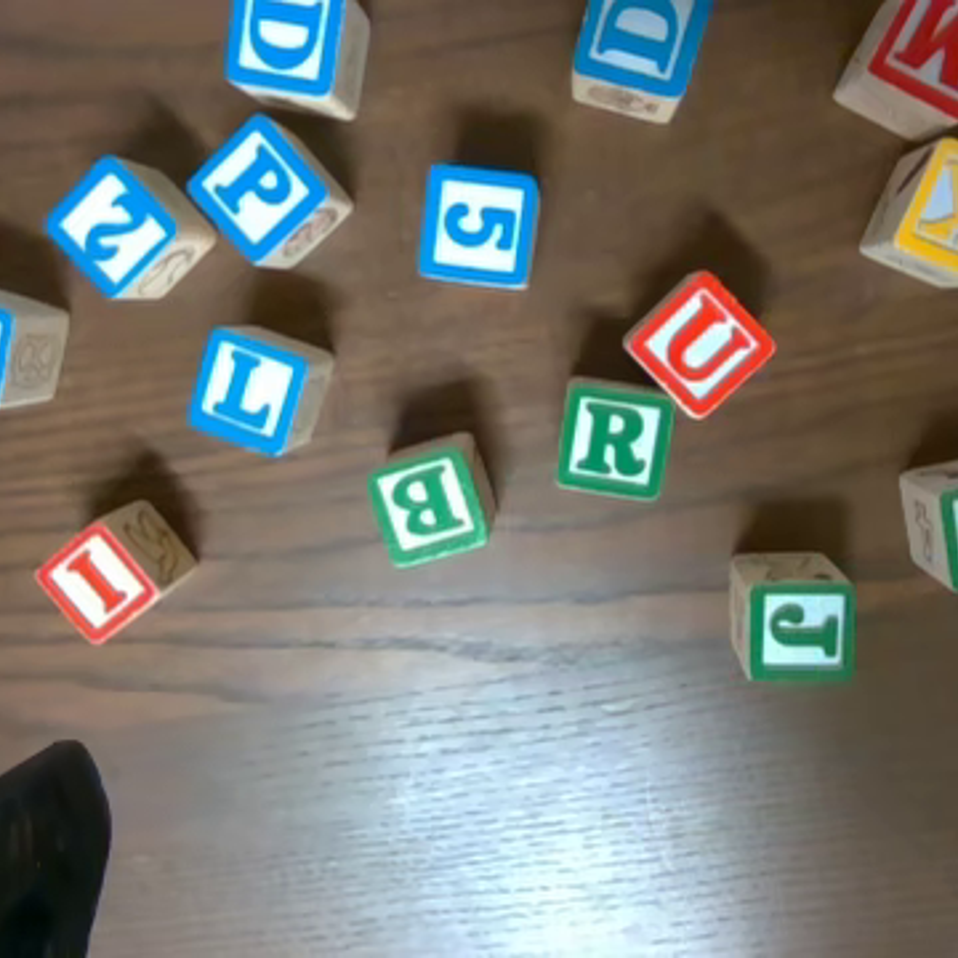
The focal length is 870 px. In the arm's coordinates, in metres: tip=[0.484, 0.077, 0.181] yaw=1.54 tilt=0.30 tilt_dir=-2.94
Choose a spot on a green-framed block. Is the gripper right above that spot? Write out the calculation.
Green-framed block: pixel (618, 416)
Where the gripper would land: (551, 506)
Offset right in the image: about 0.020 m
Offset up in the image: about 0.032 m
Image right, in the arm's axes = (cos(yaw), sin(yaw)) = (cos(1.54), sin(1.54)) = (0.031, 1.000)
Image up, in the arm's axes = (-sin(yaw), cos(yaw)) = (-1.000, 0.031)
Move = offset right * image right + offset up * image up = 0.020 * (0.031, 1.000) + 0.032 * (-1.000, 0.031) = (-0.031, 0.021) m
Goal = tip + move = (0.484, 0.077) + (-0.031, 0.021) = (0.453, 0.098) m
Distance to move = sqrt((-0.031)^2 + 0.021^2) = 0.037 m
Lined up (within 0.02 m)? 0.037 >= 0.02, so no
